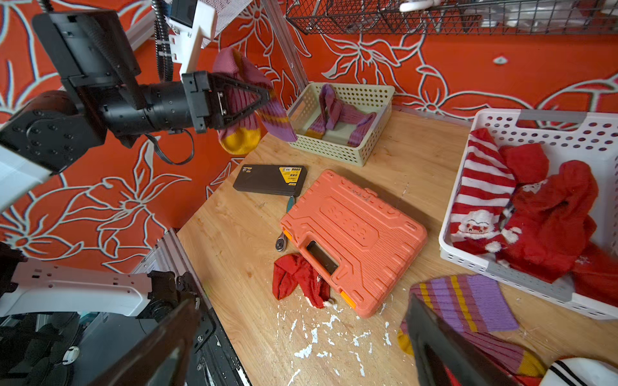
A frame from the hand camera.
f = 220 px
Are the gripper fingertips closer than 0.7 meters to the purple mustard-toed sock at pixel (242, 139)? True or false? Answer: true
